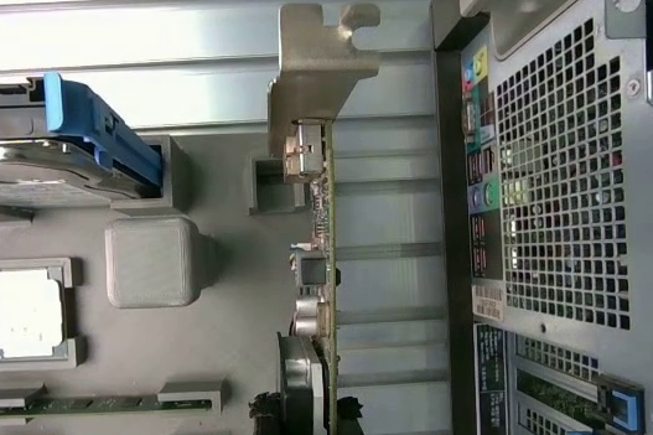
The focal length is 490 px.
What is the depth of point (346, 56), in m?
0.111
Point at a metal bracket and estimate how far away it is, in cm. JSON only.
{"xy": [321, 67], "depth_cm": 11.2}
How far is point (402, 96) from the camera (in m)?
0.299
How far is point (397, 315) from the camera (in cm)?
30.5
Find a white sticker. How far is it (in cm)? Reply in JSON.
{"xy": [486, 296], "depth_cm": 27.2}
